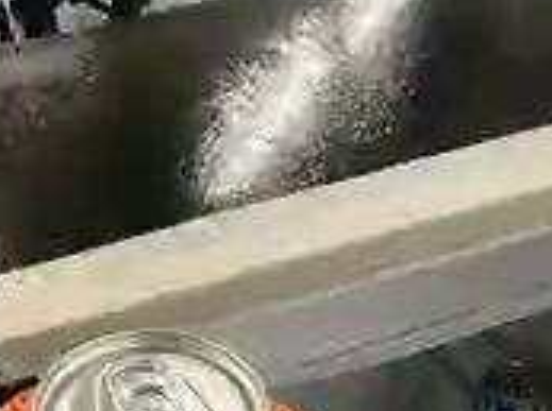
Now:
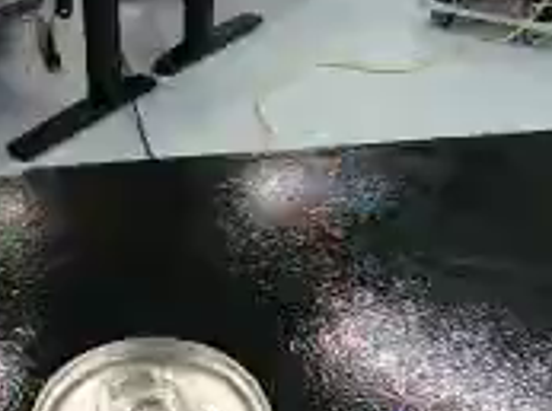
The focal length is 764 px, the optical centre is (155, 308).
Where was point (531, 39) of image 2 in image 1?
hidden
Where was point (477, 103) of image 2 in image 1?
hidden
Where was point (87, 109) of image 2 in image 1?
hidden
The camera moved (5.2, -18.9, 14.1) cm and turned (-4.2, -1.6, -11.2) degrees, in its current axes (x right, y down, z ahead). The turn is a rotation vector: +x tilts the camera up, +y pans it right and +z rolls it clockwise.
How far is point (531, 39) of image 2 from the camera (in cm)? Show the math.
In image 1: hidden, so can't triangulate
Estimated depth ~ 274.6 cm
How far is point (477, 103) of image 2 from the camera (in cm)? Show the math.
In image 1: hidden, so can't triangulate
Estimated depth ~ 233.7 cm
